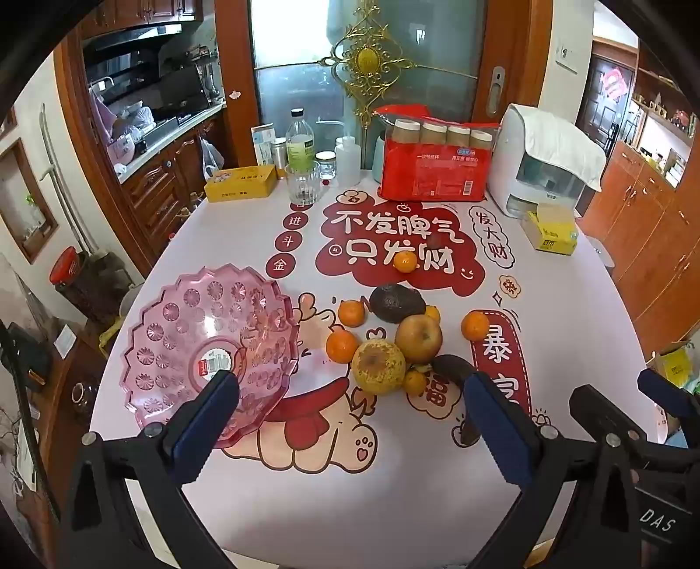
Given the white dispenser located at x=538, y=166 and the spotted yellow pear located at x=379, y=367, return the one closer to the camera. Reply in plain English.
The spotted yellow pear is in front.
dist the dark avocado located at x=396, y=303 to the yellow tin located at x=241, y=183? Reply in plain English.
Straight line: 0.508 m.
Which is more close to camera, the apple located at x=419, y=338 or the yellow tin located at x=241, y=183? Reply in plain English.
the apple
Of the yellow tissue box located at x=551, y=232 and the pink plastic fruit plate located at x=175, y=350, which is a longer way from the camera? Reply in plain English.
The yellow tissue box.
Find the distance between the dark avocado located at x=396, y=303 and the camera. Reply in plain English.
I'd say 0.380 m.
